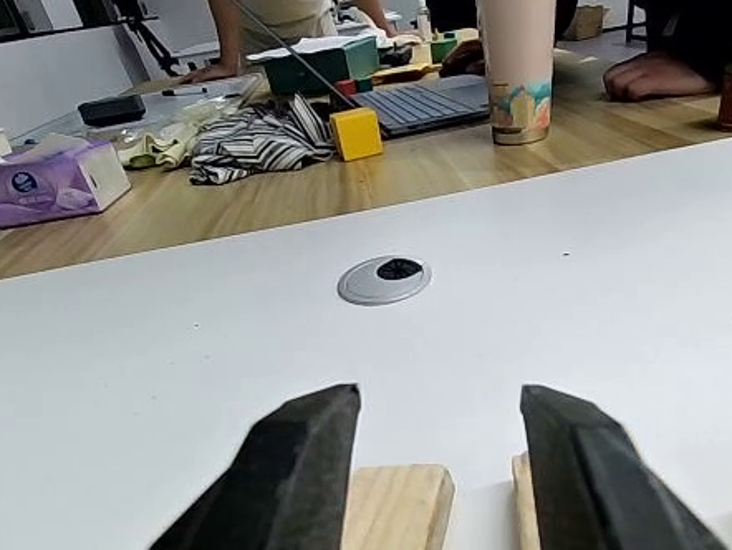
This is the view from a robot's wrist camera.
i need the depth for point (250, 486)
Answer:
Estimated at 63 mm.
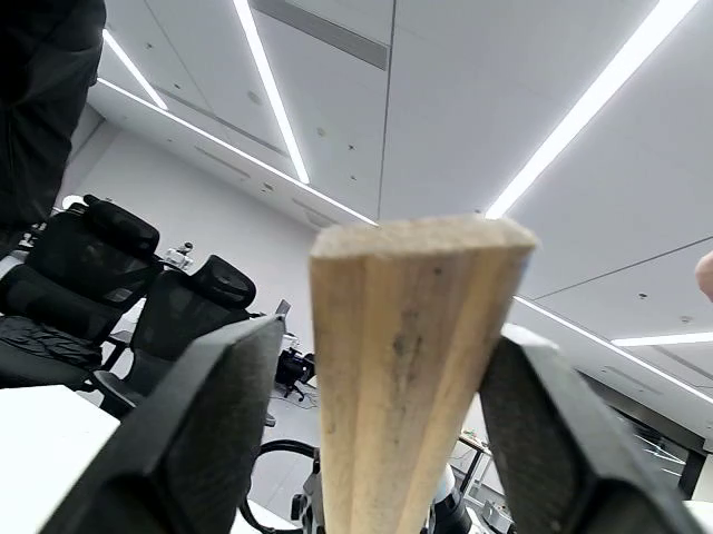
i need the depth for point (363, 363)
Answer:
Estimated at 77 mm.
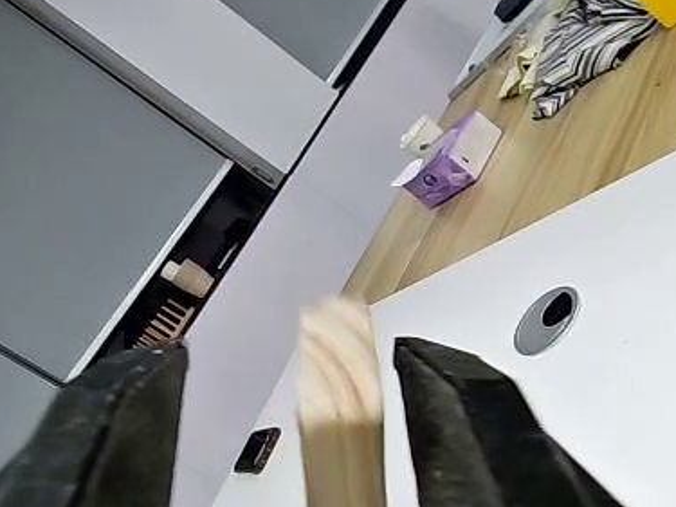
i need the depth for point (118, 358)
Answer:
Estimated at 86 mm.
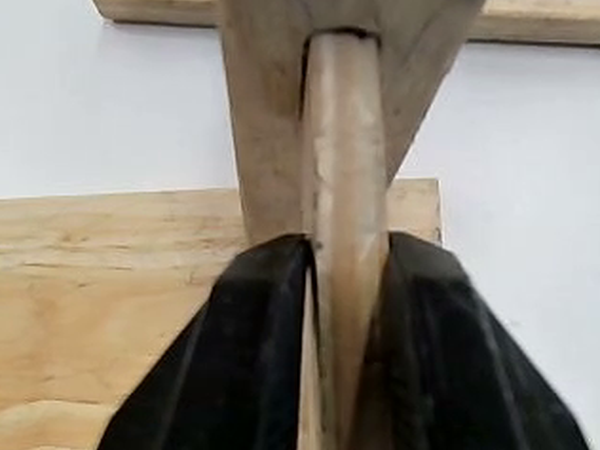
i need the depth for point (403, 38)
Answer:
Estimated at 89 mm.
